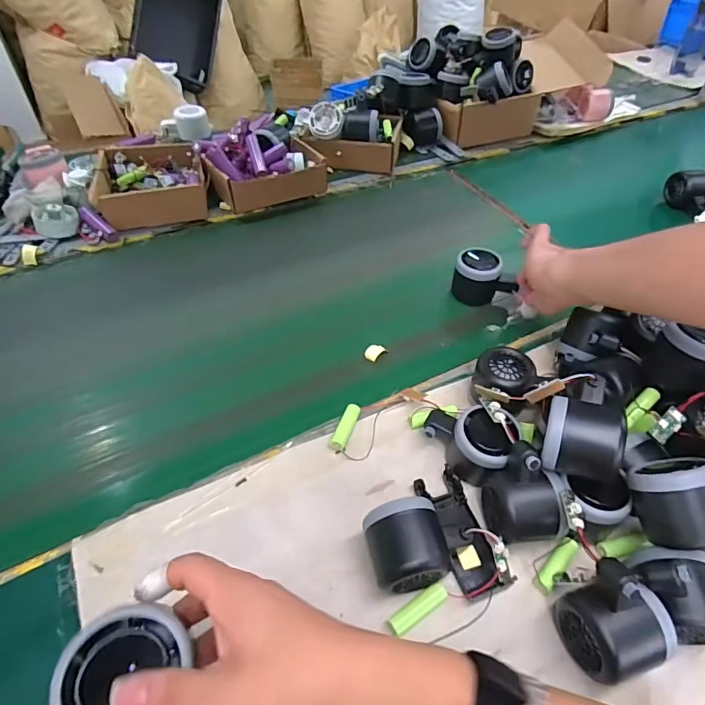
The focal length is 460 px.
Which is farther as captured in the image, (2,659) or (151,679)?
(2,659)

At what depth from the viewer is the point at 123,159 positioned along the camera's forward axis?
0.757 m

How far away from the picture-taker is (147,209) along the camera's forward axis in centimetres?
69.1

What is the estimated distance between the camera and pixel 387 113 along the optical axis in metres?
0.840

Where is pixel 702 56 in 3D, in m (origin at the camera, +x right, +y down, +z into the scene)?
(0.937, -0.789, 1.217)

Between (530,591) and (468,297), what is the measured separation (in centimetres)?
34.9

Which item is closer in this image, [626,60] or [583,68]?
[583,68]

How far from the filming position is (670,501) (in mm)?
321

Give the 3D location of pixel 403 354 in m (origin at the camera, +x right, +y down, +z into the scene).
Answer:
(0.063, 0.003, 0.556)

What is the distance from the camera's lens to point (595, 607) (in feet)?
0.993

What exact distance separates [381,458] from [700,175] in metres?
0.757

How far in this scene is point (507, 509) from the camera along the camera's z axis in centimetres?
35.4

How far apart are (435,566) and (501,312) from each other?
0.378 meters

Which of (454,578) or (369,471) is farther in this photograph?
(369,471)

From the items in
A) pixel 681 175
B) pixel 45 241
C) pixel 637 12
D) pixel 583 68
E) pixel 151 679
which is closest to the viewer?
pixel 151 679

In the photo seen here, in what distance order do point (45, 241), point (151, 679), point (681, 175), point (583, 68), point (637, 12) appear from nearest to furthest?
1. point (151, 679)
2. point (45, 241)
3. point (681, 175)
4. point (583, 68)
5. point (637, 12)

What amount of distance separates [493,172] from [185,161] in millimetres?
580

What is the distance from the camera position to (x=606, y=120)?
100.5cm

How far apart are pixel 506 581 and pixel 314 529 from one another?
6.13 inches

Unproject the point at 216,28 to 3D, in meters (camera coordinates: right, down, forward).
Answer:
(-0.686, -1.639, 2.399)

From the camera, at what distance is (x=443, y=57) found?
0.903 metres

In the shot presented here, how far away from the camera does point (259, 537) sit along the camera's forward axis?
38.1 cm

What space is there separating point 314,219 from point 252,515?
471 mm
